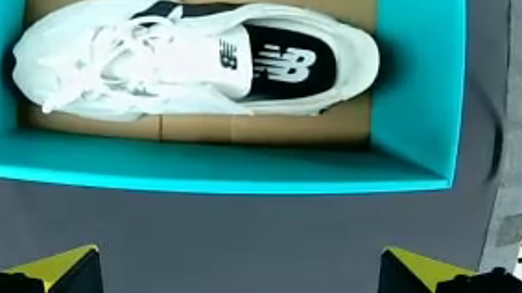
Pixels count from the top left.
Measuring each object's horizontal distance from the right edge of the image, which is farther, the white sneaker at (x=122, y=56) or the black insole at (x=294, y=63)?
The white sneaker.
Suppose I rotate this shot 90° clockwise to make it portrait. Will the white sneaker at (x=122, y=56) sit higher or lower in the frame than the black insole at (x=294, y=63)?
Higher.
